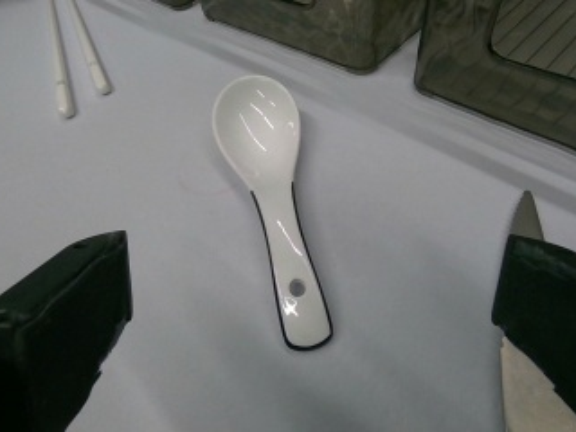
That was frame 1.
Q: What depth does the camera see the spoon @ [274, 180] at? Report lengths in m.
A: Depth: 0.183 metres.
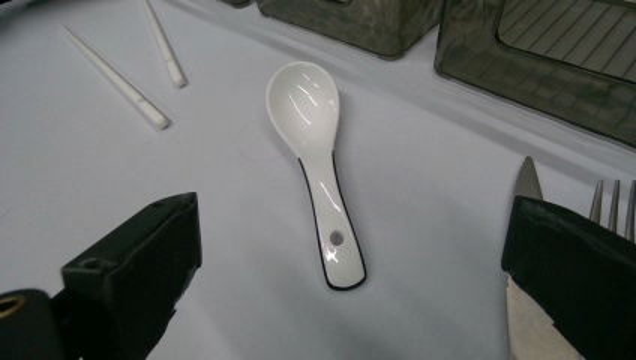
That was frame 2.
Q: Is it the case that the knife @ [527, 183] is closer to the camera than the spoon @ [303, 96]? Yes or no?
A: yes
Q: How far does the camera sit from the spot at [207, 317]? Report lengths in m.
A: Depth: 0.137 metres.
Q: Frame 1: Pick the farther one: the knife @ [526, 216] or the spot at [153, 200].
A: The spot at [153, 200] is more distant.
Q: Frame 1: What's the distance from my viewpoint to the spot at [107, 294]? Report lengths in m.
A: Around 0.074 metres.
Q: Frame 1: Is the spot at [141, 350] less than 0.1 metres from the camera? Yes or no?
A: no
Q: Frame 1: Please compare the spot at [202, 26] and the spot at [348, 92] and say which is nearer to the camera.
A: I'd say the spot at [348, 92].
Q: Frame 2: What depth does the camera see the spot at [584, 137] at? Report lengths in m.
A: Somewhere near 0.160 metres.
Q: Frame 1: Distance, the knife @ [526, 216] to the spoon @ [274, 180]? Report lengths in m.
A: Around 0.104 metres, point to point.
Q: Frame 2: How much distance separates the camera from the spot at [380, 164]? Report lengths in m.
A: Somewhere near 0.170 metres.
